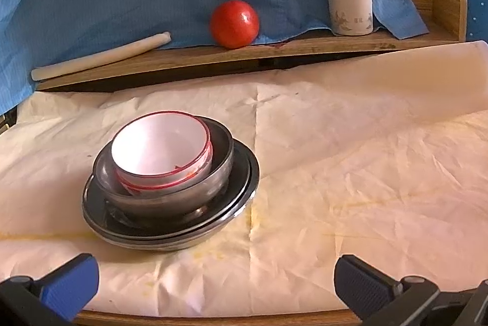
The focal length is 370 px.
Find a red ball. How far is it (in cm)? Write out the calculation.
Pixel: (233, 23)
Edges: (209, 24), (259, 24)
Apparent span = 259 - 209 = 50 px
Physical span ≈ 7.1 cm
Depth = focal length × physical span / apparent span = 370 × 7.1 / 50 = 52.5 cm
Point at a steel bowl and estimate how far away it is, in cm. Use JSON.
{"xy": [170, 199], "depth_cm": 28.6}
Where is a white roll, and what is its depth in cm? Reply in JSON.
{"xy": [103, 57], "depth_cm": 55.2}
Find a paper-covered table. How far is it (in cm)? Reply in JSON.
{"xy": [386, 181], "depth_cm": 33.2}
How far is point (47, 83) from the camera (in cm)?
56.5
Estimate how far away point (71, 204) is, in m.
0.380
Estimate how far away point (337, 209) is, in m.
0.316
